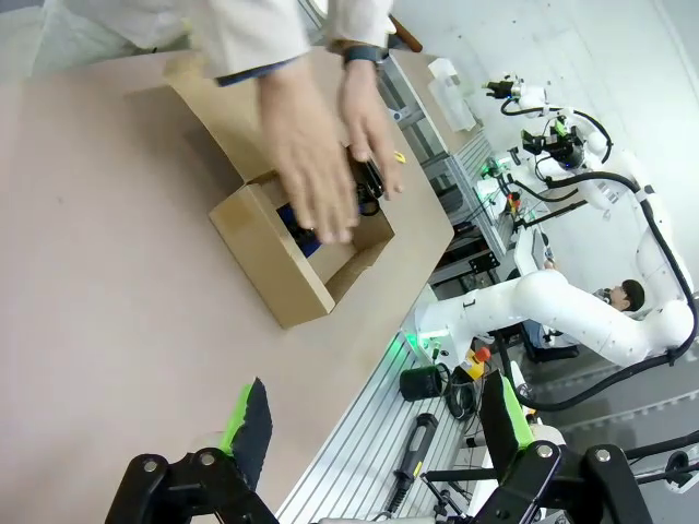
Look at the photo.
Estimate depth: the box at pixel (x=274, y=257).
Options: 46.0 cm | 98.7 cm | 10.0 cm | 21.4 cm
46.0 cm
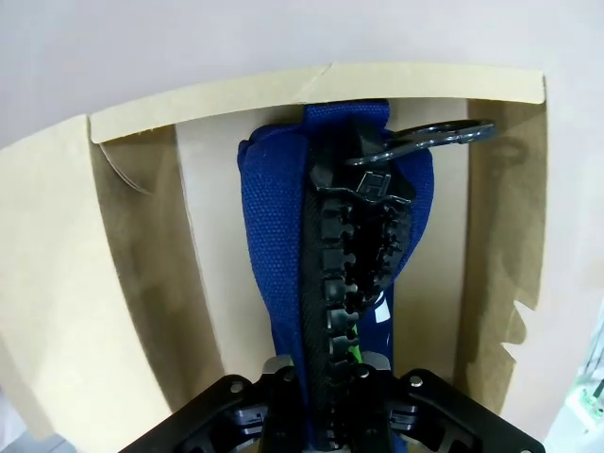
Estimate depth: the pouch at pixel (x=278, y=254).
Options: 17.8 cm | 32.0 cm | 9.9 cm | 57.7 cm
9.9 cm
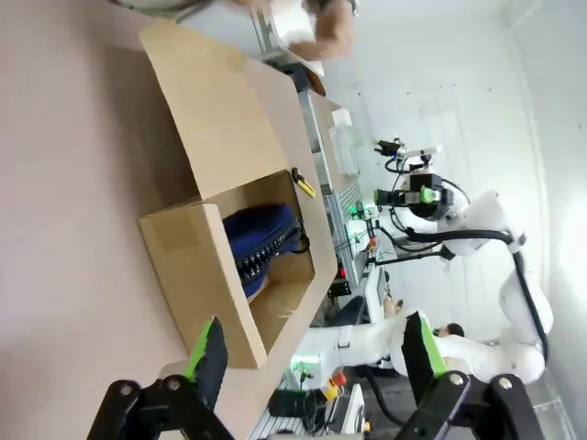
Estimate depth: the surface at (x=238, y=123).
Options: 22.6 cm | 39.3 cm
39.3 cm
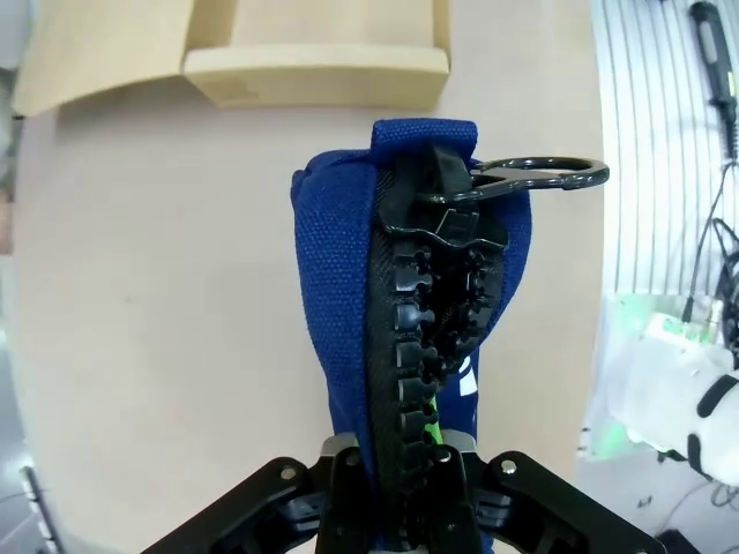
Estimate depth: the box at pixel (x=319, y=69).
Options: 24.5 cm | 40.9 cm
24.5 cm
